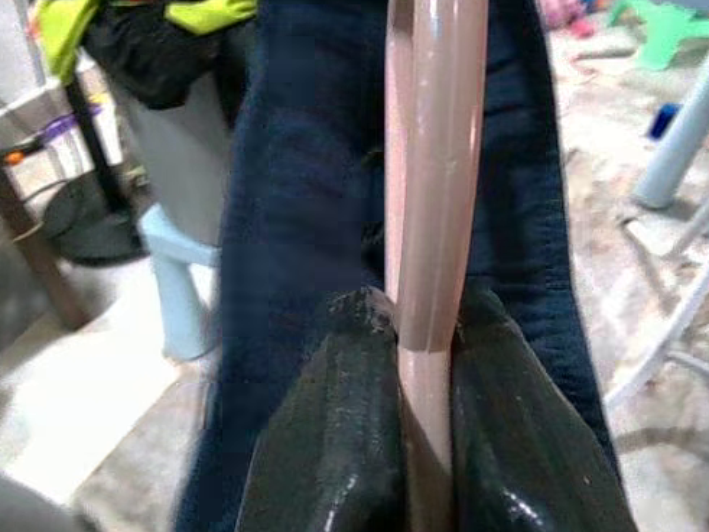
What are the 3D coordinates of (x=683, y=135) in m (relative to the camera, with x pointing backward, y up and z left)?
(-1.112, 0.253, -0.639)

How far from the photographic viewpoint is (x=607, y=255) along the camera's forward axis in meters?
1.134

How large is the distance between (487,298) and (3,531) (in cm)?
38.8

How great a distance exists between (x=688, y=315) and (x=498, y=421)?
0.879 metres

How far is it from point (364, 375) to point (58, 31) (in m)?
0.606

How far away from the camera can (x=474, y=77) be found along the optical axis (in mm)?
64

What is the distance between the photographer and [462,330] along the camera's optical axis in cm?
7.4

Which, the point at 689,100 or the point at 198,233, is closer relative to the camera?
the point at 198,233

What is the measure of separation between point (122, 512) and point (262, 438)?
898 mm

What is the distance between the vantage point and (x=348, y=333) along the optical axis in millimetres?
73

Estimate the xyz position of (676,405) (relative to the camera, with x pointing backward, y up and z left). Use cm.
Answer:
(-91.9, -22.3, -51.5)

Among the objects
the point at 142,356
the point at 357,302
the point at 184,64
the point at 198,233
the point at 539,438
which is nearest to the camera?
the point at 539,438

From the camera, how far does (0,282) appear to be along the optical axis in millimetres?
1103

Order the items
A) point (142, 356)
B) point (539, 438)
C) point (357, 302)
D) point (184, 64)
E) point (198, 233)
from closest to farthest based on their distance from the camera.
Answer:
point (539, 438) → point (357, 302) → point (184, 64) → point (198, 233) → point (142, 356)

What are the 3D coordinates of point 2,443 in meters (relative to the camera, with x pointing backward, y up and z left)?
(-0.893, -0.271, 0.539)

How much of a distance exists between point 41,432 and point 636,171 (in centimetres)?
128.4

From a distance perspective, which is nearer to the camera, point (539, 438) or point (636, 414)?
point (539, 438)

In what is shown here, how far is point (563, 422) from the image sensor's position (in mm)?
62

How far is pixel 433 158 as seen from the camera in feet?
0.210

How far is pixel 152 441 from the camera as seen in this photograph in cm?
90.2

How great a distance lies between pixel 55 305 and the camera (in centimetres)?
98.6

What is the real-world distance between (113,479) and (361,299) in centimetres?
91.9

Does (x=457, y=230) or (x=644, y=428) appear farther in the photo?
(x=644, y=428)
